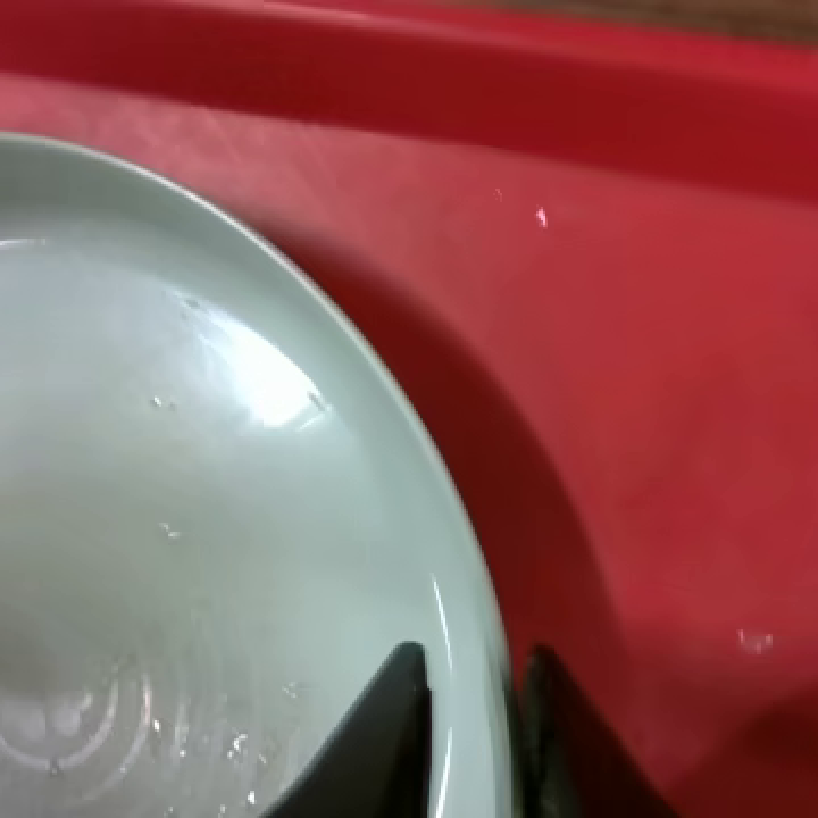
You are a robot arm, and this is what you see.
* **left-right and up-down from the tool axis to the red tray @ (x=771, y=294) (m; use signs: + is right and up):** 0.043, 0.041
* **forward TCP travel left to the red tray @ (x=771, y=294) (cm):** 3.3
